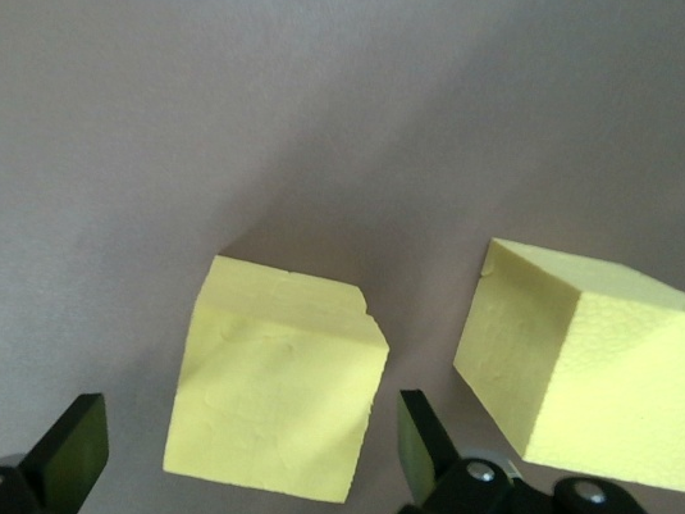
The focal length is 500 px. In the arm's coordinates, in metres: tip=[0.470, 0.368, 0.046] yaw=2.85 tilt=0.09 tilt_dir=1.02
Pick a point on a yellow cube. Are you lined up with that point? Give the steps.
Yellow cube: at (284, 355)
Where the gripper would land: (253, 396)
Gap right in the picture: about 0.011 m
Gap up in the picture: about 0.023 m
Picture right, in the arm's axes = (cos(yaw), sin(yaw)) = (cos(2.85), sin(2.85)) = (-0.958, 0.287)
Picture up, in the arm's axes = (-sin(yaw), cos(yaw)) = (-0.287, -0.958)
Move = gap right * picture right + gap up * picture up = 0.011 * (-0.958, 0.287) + 0.023 * (-0.287, -0.958) = (-0.017, -0.019) m
New position = tip + move = (0.470, 0.368) + (-0.017, -0.019) = (0.453, 0.349) m
Length of the move = sqrt((-0.017)^2 + (-0.019)^2) = 0.025 m
Lined up (within 0.02 m)? 0.025 >= 0.02, so no
